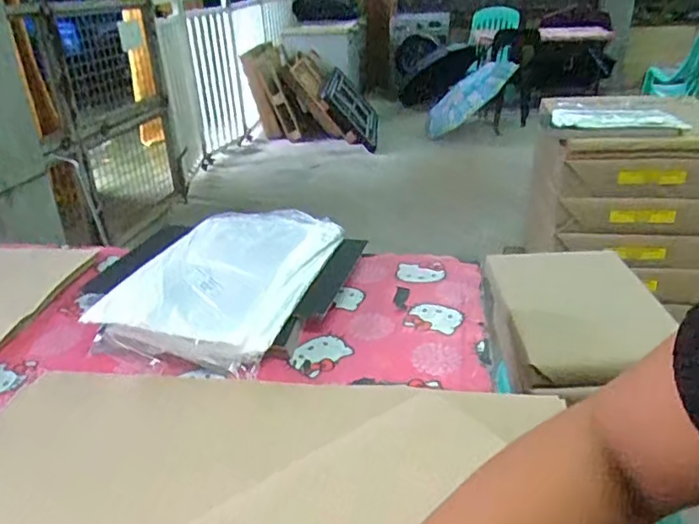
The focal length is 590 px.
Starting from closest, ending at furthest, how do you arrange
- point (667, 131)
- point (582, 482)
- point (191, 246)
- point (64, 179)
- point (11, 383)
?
point (582, 482) → point (11, 383) → point (191, 246) → point (667, 131) → point (64, 179)

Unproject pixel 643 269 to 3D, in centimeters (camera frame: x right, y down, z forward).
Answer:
(96.9, 2.4, 195.5)

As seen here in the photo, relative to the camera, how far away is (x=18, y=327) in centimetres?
84.2

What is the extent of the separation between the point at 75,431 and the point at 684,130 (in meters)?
1.811

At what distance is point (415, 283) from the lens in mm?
921

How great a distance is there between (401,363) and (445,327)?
0.106 metres

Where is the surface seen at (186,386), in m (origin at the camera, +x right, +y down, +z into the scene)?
(-0.190, 0.145, 0.693)

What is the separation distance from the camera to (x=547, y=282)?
1140mm

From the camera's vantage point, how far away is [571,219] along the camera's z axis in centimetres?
214.1

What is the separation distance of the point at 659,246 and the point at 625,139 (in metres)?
0.378

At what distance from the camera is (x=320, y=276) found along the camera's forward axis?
88.7cm

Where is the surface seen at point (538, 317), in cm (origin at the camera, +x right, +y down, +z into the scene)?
(35.8, 10.5, 112.3)

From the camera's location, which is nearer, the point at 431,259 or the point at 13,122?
the point at 431,259

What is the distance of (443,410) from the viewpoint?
544mm

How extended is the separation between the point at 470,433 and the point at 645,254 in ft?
5.470

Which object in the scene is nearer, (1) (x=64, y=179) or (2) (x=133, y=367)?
(2) (x=133, y=367)

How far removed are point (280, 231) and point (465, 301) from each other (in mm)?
312

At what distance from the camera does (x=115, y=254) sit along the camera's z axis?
107.3 centimetres

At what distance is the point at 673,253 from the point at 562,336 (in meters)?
1.052

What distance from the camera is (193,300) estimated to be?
777 mm

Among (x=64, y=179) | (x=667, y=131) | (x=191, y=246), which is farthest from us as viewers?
(x=64, y=179)

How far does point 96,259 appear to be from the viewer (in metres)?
1.059

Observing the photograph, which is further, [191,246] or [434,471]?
[191,246]
